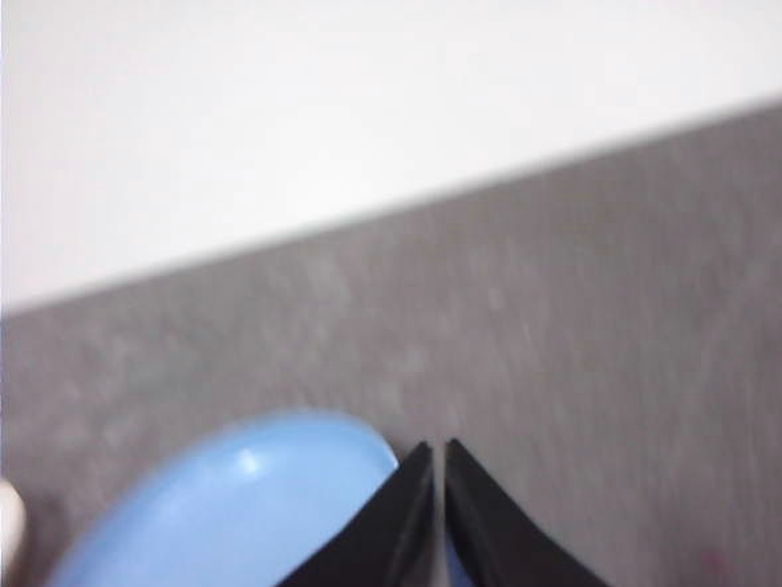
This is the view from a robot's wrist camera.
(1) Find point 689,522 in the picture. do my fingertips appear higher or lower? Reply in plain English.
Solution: In the picture, the fingertips appear higher than point 689,522.
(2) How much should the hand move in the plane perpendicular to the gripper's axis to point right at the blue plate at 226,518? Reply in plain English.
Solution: The in-plane displacement between the gripper axis and the blue plate at 226,518 amounts to 12.3 cm left and 16.6 cm down.
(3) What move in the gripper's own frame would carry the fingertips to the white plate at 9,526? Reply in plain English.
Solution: Measured from the fingertips in the end effector's frame, the white plate at 9,526 lies 27.5 cm left, 19.4 cm down and 20.7 cm forward.
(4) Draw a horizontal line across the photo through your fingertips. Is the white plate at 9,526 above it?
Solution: No.
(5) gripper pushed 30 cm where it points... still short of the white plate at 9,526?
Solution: No
